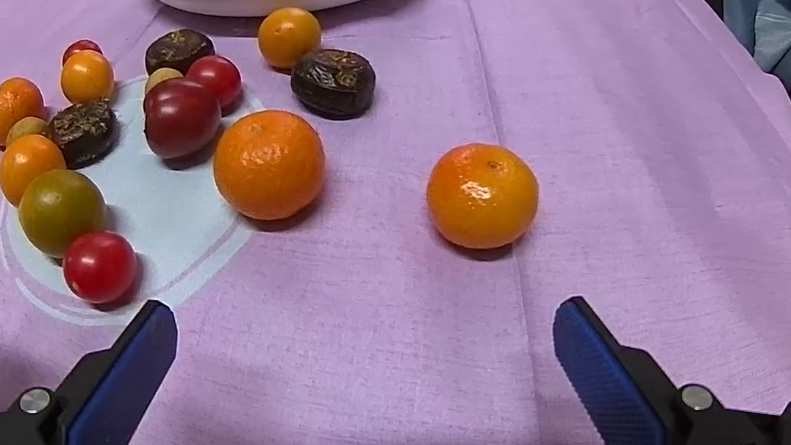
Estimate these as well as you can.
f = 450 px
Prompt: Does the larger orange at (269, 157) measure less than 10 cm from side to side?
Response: yes

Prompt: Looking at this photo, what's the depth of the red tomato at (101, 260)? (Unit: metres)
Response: ~0.143 m

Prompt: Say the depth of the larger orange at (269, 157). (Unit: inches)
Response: ~6.5 in

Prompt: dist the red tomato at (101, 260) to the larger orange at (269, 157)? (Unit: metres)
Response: ~0.075 m

